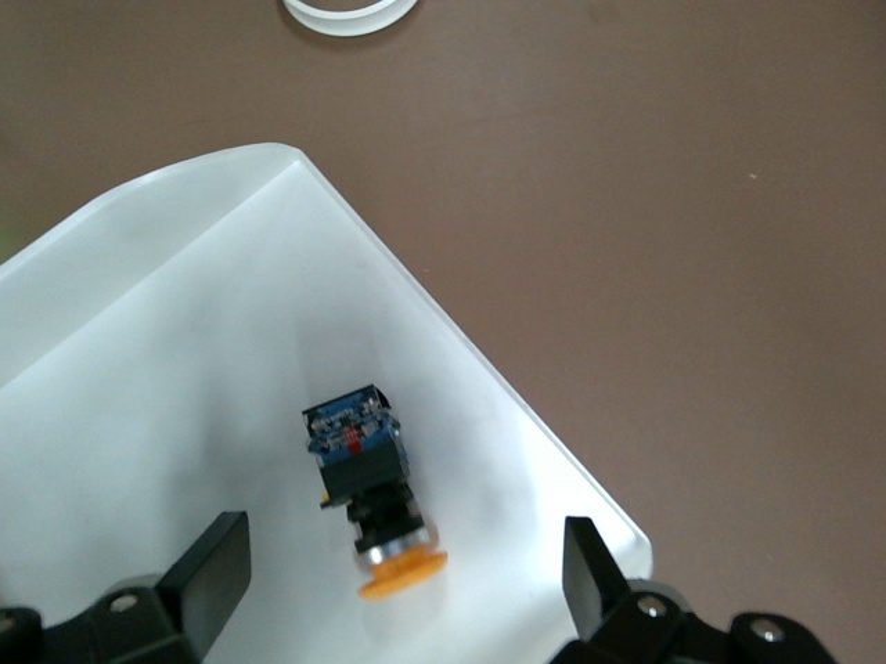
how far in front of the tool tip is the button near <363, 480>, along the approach 56 mm.
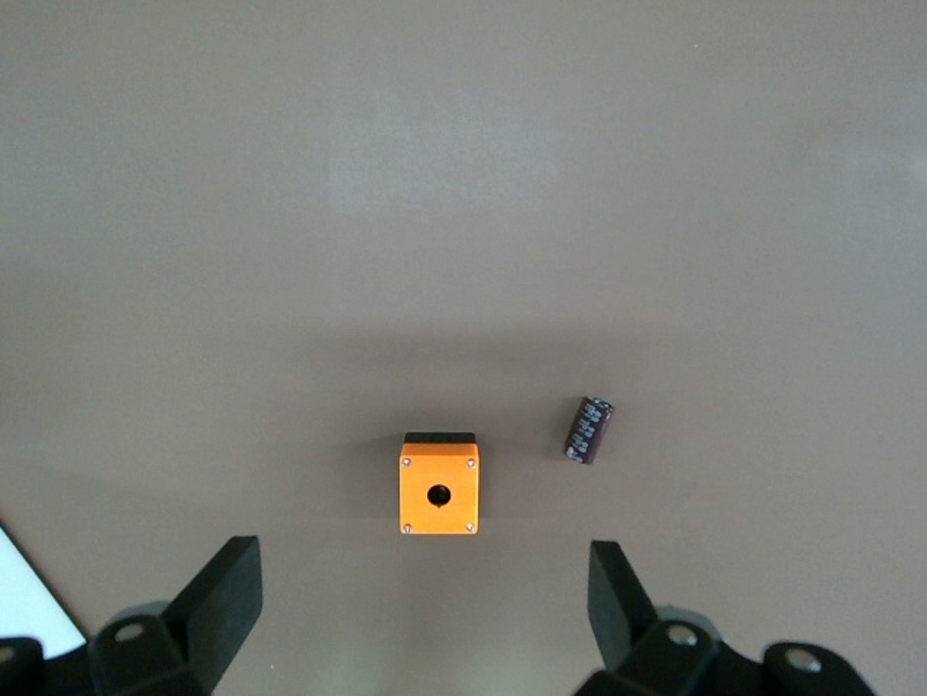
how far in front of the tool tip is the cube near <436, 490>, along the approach 353 mm.
